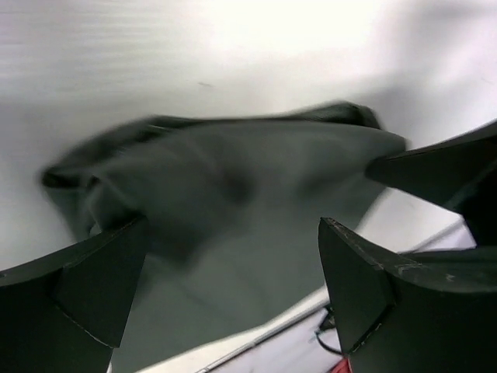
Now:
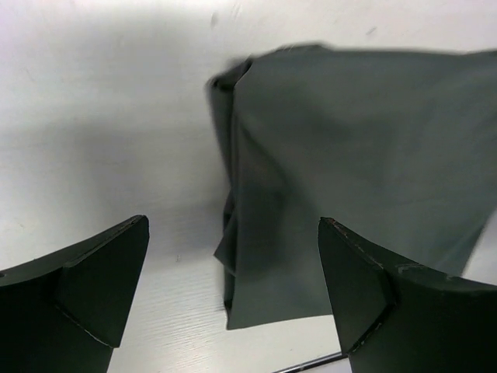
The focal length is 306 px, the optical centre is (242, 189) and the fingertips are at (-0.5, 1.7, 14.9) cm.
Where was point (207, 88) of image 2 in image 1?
[39, 180]
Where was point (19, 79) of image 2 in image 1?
out of view
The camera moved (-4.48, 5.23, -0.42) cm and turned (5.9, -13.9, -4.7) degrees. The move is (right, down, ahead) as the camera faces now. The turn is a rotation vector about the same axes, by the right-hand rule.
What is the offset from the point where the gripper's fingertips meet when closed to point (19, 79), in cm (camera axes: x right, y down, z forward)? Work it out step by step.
Same point in image 1: out of view, so can't triangulate
Depth ≈ 13.8 cm
Right of the camera = (x - centre x) * depth / focal length = (19 - 242) * 13.8 / 306 = -10.1 cm
Down from the camera = (y - centre y) * depth / focal length = (79 - 189) * 13.8 / 306 = -5.0 cm
From the fingertips = (right, down, depth) - fingertips = (-10.1, -5.0, 13.8) - (-0.5, 1.7, 14.9) = (-9.6, -6.7, -1.1) cm
Between the fingers? no
